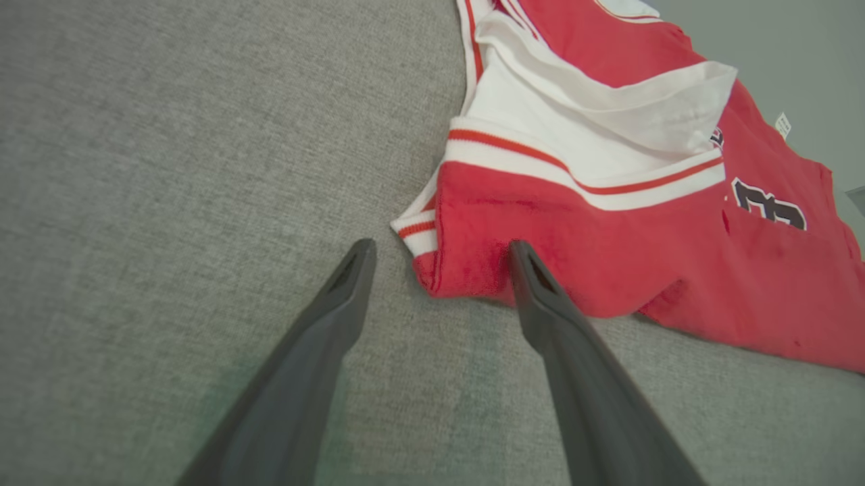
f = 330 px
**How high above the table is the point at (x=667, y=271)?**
17 mm.

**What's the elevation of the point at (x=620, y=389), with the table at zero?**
56 mm.

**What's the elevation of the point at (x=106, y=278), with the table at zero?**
0 mm.

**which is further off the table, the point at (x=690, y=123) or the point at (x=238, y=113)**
The point at (x=690, y=123).

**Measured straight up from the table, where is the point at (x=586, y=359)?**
50 mm.

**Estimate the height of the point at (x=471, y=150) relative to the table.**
17 mm.

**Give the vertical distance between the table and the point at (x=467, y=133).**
18 mm.

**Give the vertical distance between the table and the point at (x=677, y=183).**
16 mm.

